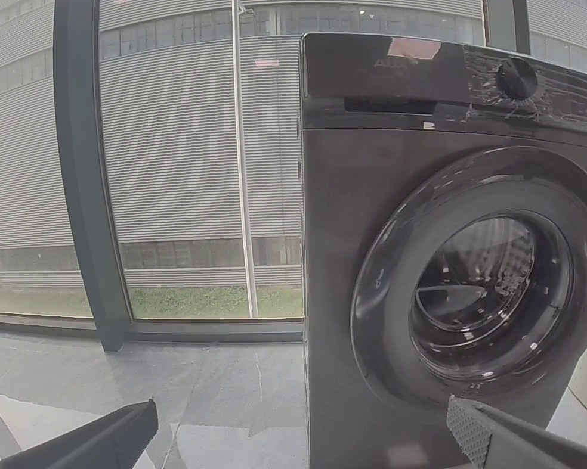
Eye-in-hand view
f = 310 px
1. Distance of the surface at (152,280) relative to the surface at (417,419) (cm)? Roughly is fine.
~102 centimeters.
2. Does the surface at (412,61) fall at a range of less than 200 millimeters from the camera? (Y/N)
N.
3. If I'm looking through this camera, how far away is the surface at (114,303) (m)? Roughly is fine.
~1.07 meters.
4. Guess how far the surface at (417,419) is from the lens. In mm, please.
~502 millimeters.
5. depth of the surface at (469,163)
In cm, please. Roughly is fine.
~38 centimeters.
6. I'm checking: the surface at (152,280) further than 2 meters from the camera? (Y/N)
N.
